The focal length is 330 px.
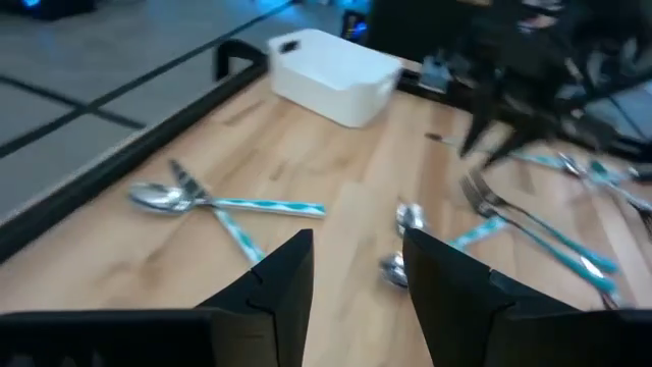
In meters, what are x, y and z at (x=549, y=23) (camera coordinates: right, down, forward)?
(0.223, -0.165, 0.331)

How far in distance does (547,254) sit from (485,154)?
19.8 centimetres

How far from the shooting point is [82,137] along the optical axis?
158.6 centimetres

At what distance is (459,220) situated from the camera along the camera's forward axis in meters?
0.409

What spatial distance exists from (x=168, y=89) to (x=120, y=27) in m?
1.089

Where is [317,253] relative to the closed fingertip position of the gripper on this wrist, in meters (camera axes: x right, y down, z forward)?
(-0.022, 0.049, 0.227)

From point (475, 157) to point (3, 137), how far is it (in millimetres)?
1988

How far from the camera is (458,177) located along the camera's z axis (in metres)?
0.476

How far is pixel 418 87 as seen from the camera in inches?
25.72

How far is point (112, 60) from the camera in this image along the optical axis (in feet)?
7.163

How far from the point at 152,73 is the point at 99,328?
8.226 ft

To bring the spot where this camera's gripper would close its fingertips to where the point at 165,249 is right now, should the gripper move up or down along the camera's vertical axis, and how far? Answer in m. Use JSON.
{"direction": "down", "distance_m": 0.040}

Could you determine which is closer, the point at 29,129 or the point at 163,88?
the point at 29,129

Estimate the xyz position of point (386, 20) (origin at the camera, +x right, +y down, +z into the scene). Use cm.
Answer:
(29.5, -85.5, 169.4)

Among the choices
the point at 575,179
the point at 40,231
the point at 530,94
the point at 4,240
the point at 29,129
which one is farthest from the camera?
the point at 29,129

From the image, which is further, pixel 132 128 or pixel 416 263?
pixel 132 128

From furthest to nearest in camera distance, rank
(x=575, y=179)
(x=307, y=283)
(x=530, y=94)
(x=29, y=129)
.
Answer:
(x=29, y=129) → (x=575, y=179) → (x=530, y=94) → (x=307, y=283)

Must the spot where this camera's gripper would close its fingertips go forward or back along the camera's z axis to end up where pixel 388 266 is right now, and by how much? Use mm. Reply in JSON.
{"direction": "forward", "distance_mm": 210}

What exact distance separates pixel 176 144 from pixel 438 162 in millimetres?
368

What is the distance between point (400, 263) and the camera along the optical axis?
12.77 inches

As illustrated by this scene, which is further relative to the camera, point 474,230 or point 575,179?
point 575,179

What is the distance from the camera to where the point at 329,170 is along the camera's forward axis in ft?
1.436

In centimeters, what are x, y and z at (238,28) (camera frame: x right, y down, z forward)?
(-81.9, -143.7, 297.4)

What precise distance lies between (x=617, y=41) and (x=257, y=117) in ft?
1.391

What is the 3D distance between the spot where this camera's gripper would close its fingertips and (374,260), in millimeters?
241

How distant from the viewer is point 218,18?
9.986 feet

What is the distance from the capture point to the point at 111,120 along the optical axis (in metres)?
1.717
